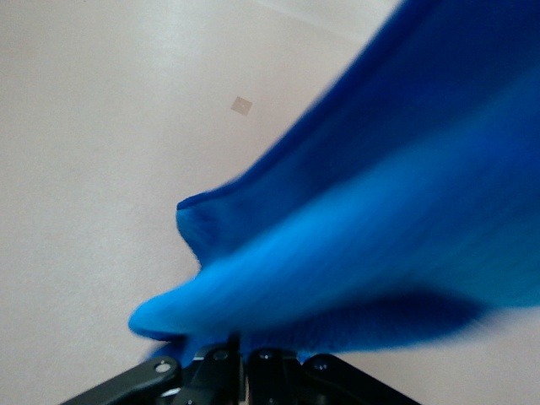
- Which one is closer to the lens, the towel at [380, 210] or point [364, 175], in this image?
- the towel at [380, 210]
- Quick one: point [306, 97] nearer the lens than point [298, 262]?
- no
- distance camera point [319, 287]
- about 11.3 cm
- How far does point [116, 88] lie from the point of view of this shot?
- about 41.1 cm
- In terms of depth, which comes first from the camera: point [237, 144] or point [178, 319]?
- point [178, 319]
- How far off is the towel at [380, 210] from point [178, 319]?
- about 9.2 cm
